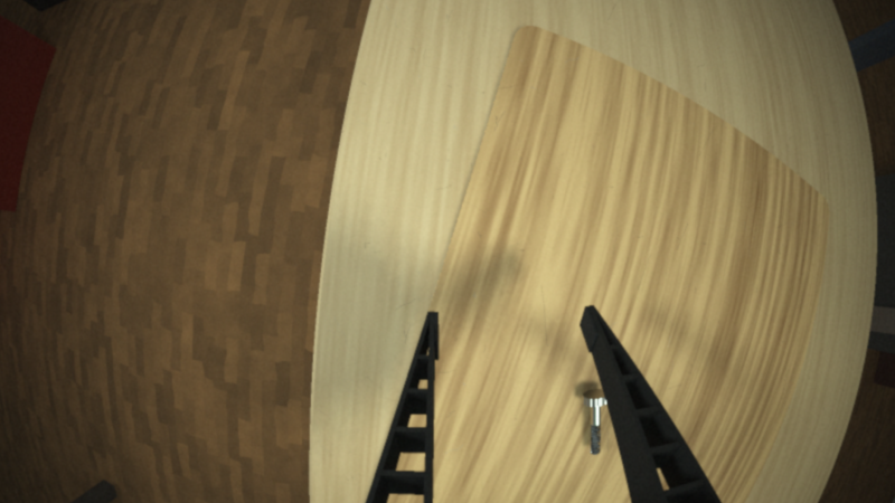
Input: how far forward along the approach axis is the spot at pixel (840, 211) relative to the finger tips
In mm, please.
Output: 87 millimetres
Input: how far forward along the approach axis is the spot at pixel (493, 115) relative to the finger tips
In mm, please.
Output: 93 millimetres
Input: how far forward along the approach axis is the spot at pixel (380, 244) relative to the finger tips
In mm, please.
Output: 52 millimetres
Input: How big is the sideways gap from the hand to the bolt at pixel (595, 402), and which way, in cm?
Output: 5.4 centimetres right
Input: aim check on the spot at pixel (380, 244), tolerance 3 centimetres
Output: No
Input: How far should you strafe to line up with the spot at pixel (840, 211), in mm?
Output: 343 millimetres right
